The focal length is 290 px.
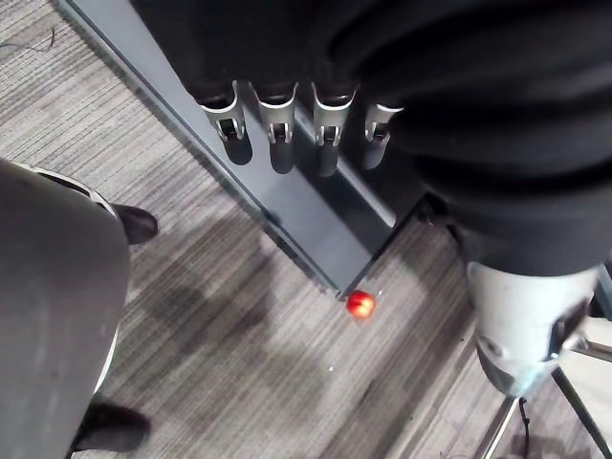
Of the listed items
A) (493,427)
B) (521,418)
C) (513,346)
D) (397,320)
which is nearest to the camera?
(513,346)

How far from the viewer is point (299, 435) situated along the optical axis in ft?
2.128

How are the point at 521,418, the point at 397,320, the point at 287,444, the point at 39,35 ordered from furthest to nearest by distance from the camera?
the point at 521,418 → the point at 397,320 → the point at 287,444 → the point at 39,35

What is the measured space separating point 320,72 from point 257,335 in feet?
2.002

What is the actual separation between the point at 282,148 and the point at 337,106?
42mm

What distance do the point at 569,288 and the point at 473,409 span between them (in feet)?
3.272

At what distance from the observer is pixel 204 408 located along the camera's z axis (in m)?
0.577

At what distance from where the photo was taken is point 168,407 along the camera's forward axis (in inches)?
21.79

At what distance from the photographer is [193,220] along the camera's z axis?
58.0 centimetres

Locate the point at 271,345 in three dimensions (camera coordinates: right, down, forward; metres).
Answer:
(-0.097, 0.233, 0.632)

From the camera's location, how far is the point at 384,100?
68 mm

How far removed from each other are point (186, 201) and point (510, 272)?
1.929ft

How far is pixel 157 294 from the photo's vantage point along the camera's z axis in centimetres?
55.2

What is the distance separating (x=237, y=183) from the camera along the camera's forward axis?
1.577 ft

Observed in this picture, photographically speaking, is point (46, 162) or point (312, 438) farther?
point (312, 438)

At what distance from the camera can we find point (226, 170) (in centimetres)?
47.7

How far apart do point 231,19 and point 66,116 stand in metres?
0.619

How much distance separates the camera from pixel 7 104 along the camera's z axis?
18.05 inches

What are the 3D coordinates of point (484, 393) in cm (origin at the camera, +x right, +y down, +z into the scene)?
(50.3, 46.5, 87.9)

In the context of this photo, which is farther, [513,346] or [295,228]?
[295,228]

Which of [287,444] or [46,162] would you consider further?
[287,444]

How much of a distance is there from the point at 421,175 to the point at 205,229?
1.861 feet

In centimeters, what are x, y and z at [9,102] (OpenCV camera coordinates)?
(-49.6, -21.8, 46.0)
